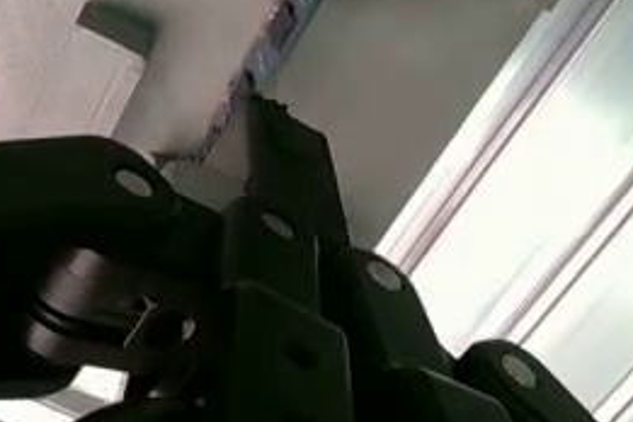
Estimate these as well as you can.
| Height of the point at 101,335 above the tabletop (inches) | 4.6 |
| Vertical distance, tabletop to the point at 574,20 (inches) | 0.0 |
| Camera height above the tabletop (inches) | 8.3 |
